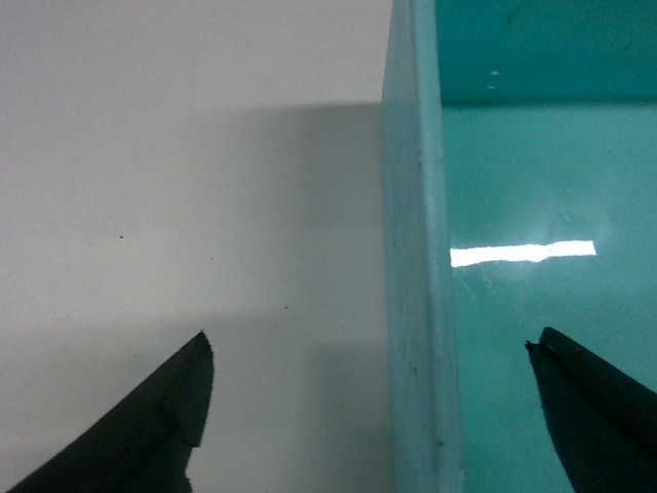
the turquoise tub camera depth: 17.6 cm
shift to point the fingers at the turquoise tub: 6.9 cm to the right; 3.4 cm up
